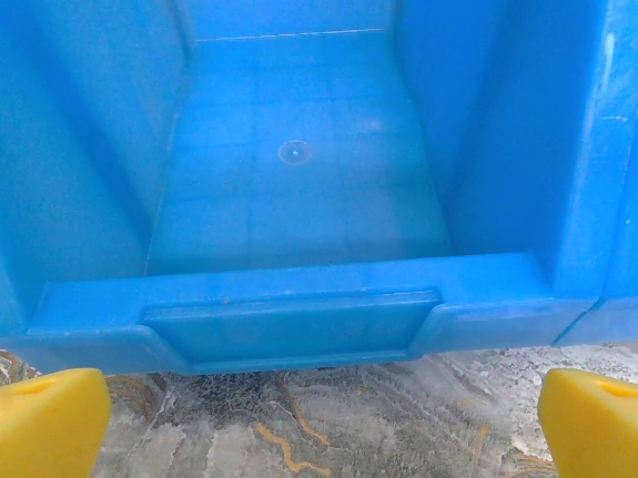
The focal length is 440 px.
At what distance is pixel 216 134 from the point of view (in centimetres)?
22.5

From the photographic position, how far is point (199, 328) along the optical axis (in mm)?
112

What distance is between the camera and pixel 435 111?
0.195 metres

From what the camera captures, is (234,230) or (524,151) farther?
(234,230)

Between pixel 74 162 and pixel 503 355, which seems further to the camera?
pixel 503 355

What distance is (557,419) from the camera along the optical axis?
8.8cm

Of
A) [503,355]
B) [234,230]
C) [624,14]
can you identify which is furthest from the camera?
[234,230]

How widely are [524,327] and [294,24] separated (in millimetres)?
231

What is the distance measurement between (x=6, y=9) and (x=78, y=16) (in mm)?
37

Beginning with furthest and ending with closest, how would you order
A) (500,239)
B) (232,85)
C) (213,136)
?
(232,85) > (213,136) > (500,239)

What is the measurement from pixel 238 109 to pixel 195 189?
60 millimetres

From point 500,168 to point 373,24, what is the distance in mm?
184

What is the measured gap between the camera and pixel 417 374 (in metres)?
0.153

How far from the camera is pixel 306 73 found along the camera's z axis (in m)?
0.254

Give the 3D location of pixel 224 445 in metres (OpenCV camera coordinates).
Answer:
(-0.030, 0.066, 0.141)

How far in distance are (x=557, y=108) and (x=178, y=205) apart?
0.154 metres

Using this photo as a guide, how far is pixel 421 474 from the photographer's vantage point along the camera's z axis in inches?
5.29

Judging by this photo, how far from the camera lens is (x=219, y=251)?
18.2cm

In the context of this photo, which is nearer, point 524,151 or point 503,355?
point 524,151

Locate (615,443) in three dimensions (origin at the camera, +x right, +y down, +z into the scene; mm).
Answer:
(48, 33, 71)

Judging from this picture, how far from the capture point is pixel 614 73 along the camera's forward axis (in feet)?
0.285

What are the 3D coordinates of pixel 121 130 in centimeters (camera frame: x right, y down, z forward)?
(-7.4, -4.1, 16.1)

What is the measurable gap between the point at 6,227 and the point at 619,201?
0.459 feet
